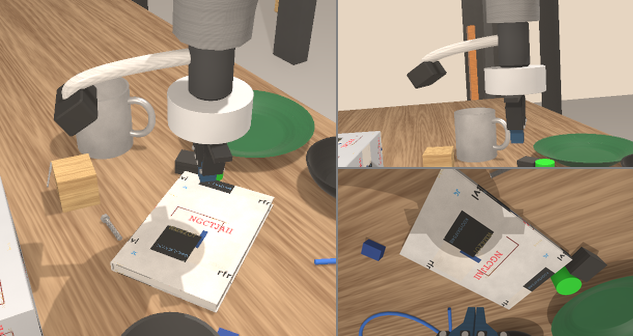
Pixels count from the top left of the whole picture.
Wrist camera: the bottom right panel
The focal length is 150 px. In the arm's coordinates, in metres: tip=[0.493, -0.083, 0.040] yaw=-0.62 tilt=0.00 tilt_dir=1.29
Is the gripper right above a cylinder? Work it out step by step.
Cylinder: pixel (565, 282)
Going straight down, the gripper lands at: (480, 261)
Gap right in the picture ≈ 0.110 m
Gap up in the picture ≈ -0.025 m
Picture right, in the arm's axes = (cos(yaw), sin(yaw)) = (cos(-0.62), sin(-0.62)) = (0.814, -0.581)
Picture up, in the arm's axes = (-sin(yaw), cos(yaw)) = (0.581, 0.814)
Move = gap right * picture right + gap up * picture up = 0.110 * (0.814, -0.581) + (-0.025) * (0.581, 0.814) = (0.075, -0.084) m
Goal = tip + move = (0.493, -0.083) + (0.075, -0.084) = (0.568, -0.167) m
Length of the move = sqrt(0.075^2 + (-0.084)^2) = 0.113 m
Lined up (within 0.02 m)? 0.113 >= 0.02, so no
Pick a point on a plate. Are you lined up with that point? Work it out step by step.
Plate: pixel (598, 311)
Going straight down, the gripper lands at: (480, 261)
Gap right in the picture ≈ 0.193 m
Gap up in the picture ≈ -0.108 m
Picture right, in the arm's axes = (cos(yaw), sin(yaw)) = (cos(-0.62), sin(-0.62)) = (0.814, -0.581)
Picture up, in the arm's axes = (-sin(yaw), cos(yaw)) = (0.581, 0.814)
Move = gap right * picture right + gap up * picture up = 0.193 * (0.814, -0.581) + (-0.108) * (0.581, 0.814) = (0.094, -0.200) m
Goal = tip + move = (0.493, -0.083) + (0.094, -0.200) = (0.587, -0.283) m
Length of the move = sqrt(0.094^2 + (-0.200)^2) = 0.221 m
Lined up (within 0.02 m)? 0.221 >= 0.02, so no
